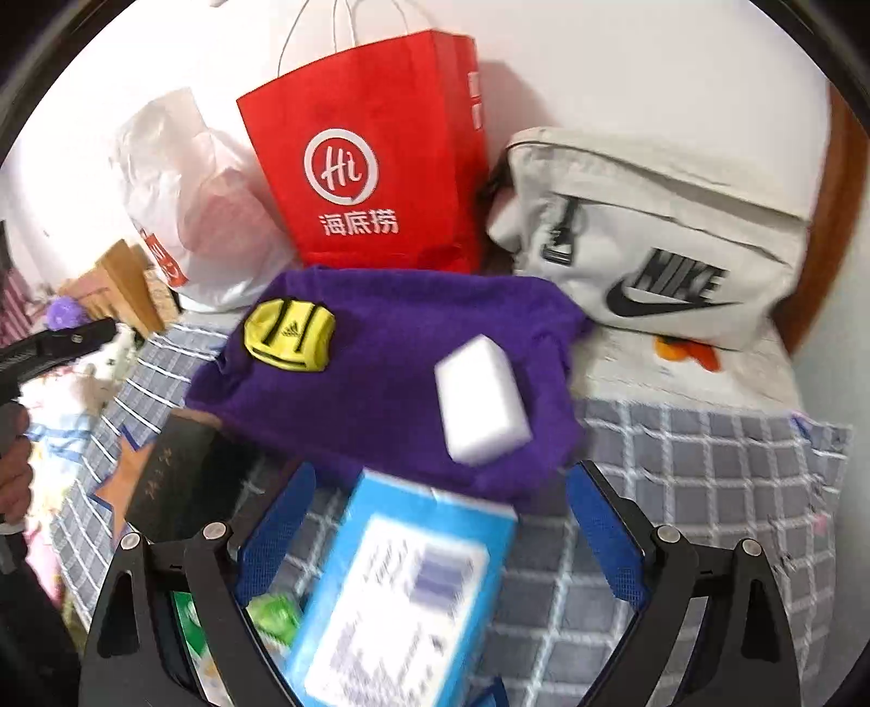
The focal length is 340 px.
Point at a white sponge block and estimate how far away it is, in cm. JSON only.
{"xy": [484, 418], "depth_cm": 20.9}
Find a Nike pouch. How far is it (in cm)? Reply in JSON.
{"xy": [659, 239], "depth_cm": 22.0}
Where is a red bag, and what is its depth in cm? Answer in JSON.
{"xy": [370, 146], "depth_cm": 24.5}
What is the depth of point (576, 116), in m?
0.265
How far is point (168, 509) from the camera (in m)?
0.169
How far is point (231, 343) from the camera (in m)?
0.314
